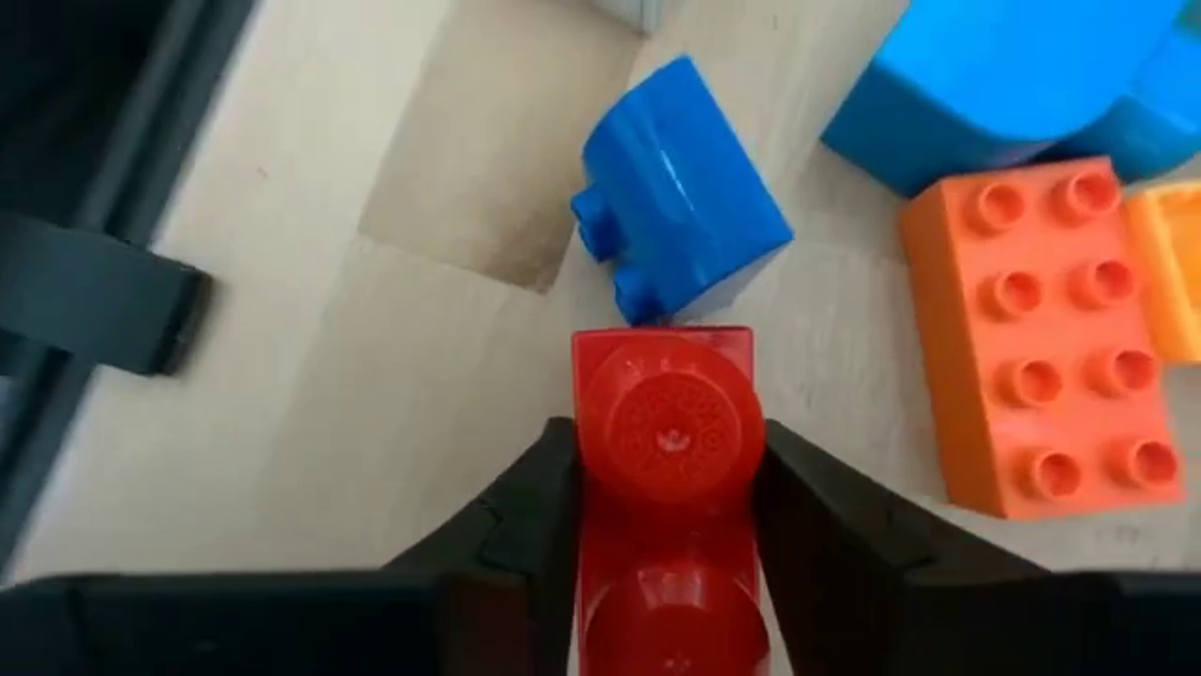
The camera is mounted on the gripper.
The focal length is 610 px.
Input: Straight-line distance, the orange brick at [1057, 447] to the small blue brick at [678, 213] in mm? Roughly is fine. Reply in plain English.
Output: Straight line: 79 millimetres.
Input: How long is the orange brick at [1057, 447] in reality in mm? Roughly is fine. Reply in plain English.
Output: Looks like 62 millimetres.
